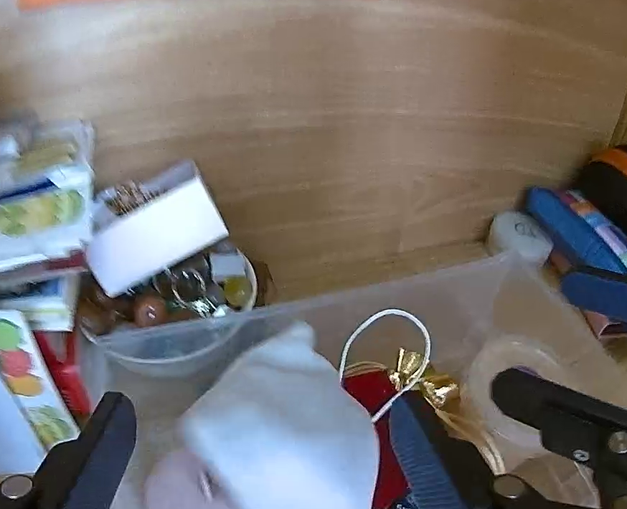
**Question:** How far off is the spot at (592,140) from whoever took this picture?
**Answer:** 39.1cm from the camera.

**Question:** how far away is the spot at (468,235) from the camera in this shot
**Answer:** Looks like 40.9cm.

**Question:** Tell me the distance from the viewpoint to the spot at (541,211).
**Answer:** 37.8cm from the camera.

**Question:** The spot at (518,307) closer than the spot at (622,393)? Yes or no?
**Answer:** No

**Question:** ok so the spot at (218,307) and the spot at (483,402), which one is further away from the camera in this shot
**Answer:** The spot at (218,307) is the farther one.

